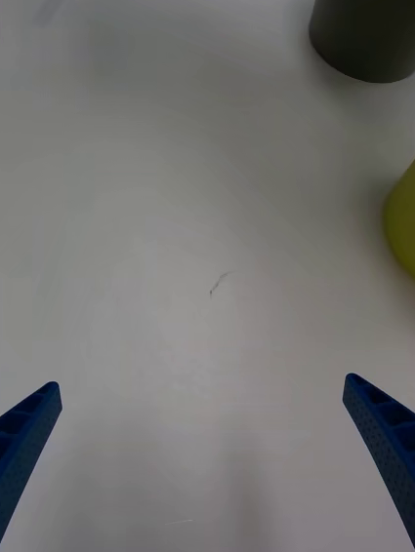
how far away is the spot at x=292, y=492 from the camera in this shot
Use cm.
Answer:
About 29.3 cm.
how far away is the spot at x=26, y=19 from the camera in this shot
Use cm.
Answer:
About 44.9 cm.
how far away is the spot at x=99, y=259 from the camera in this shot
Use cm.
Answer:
About 34.3 cm.
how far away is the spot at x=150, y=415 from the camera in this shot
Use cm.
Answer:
About 29.9 cm.
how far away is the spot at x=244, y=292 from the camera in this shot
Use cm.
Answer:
About 35.3 cm.
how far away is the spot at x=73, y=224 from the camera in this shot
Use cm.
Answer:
About 35.3 cm.
